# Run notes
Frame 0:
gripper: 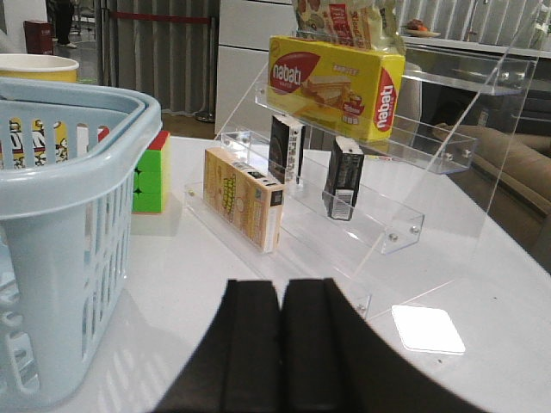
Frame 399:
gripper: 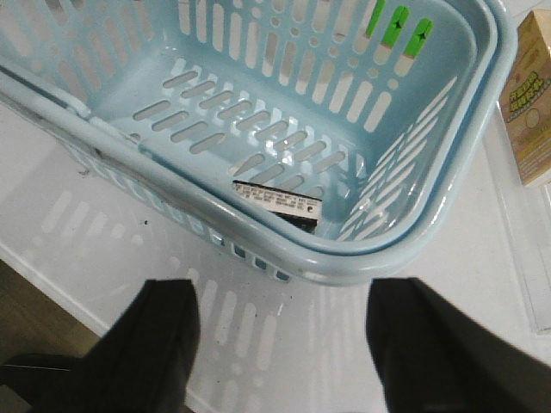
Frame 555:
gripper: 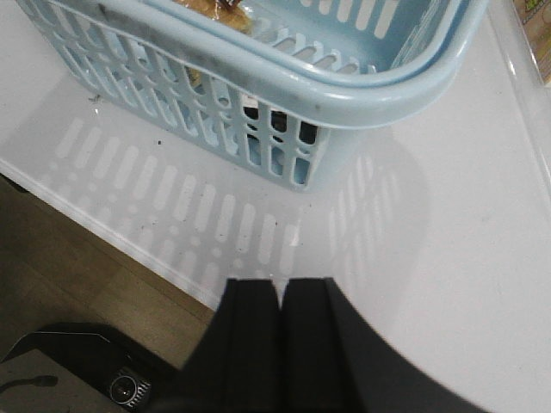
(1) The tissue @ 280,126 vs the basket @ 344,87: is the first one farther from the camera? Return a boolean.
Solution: true
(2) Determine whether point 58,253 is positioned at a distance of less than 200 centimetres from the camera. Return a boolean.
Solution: true
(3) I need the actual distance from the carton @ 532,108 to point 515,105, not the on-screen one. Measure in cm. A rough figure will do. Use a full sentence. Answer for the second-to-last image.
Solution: The distance from the carton @ 532,108 to point 515,105 is 3 centimetres.
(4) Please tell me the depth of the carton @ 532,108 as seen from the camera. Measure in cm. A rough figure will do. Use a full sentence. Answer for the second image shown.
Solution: The estimated depth of the carton @ 532,108 from the camera is 42 centimetres.
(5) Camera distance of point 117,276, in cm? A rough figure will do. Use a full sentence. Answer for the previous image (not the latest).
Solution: The estimated depth of point 117,276 from the camera is 36 centimetres.
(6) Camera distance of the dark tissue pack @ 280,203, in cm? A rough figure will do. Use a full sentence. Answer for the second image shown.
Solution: Looking through the camera, the dark tissue pack @ 280,203 is about 33 centimetres away.
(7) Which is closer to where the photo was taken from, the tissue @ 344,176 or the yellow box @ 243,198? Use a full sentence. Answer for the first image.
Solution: Out of the tissue @ 344,176 and the yellow box @ 243,198, closest to the camera is the tissue.
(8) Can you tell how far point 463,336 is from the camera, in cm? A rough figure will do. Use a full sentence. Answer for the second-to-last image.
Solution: Along the camera's viewing axis, point 463,336 is 8 centimetres out.
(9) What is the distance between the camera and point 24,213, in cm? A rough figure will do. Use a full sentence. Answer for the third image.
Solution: The distance between the lens and point 24,213 is 115 centimetres.
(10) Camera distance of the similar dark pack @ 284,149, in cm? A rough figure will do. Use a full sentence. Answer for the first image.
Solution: The similar dark pack @ 284,149 appears at a camera distance of 50 centimetres.
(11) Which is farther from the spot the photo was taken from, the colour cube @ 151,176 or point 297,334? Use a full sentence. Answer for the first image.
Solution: In terms of distance to the camera, between the colour cube @ 151,176 and point 297,334 the larger belongs to the colour cube @ 151,176.
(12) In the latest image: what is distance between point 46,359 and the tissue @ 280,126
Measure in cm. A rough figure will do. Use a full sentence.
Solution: The actual distance between point 46,359 and the tissue @ 280,126 is close to 79 centimetres.
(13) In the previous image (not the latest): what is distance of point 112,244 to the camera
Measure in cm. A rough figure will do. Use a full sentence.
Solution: As far as I can tell, point 112,244 is 37 centimetres from the camera.
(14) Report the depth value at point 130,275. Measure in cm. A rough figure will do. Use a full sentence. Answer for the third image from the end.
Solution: As far as I can tell, point 130,275 is 45 centimetres from the camera.
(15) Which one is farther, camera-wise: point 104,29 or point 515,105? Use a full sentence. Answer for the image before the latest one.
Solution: Of point 104,29 and point 515,105, the one with the larger depth is point 515,105.
